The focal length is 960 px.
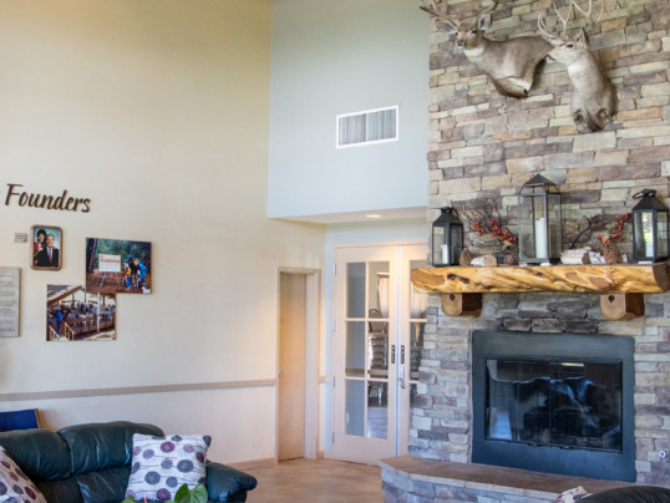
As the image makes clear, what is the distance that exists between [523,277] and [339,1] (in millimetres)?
3942

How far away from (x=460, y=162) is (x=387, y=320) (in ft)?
9.08

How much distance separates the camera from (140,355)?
28.0 feet

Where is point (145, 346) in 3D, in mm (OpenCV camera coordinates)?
(-1714, 860, 8587)

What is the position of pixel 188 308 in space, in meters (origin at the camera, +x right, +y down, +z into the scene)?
(-1.37, 0.53, 8.96)

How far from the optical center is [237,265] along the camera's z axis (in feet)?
31.0

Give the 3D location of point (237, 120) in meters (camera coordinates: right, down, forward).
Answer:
(-0.97, -1.30, 9.48)

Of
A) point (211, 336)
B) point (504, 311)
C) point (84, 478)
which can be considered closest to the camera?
point (84, 478)

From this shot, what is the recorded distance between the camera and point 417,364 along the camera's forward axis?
9529mm

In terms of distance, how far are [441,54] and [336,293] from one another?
338cm

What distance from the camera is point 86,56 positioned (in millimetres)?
8274

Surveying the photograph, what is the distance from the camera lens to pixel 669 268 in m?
6.39

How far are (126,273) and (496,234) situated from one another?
11.0ft

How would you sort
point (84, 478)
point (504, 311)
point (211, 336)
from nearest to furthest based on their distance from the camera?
point (84, 478) < point (504, 311) < point (211, 336)

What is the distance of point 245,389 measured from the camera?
947cm

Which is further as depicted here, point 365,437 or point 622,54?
point 365,437

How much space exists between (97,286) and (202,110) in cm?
205

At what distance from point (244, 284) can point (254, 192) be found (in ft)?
3.07

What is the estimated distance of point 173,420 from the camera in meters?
8.78

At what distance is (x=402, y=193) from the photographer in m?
8.70

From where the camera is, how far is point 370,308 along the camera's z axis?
997 centimetres

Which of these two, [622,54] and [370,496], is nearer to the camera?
[622,54]

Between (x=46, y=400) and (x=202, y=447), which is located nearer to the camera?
(x=202, y=447)
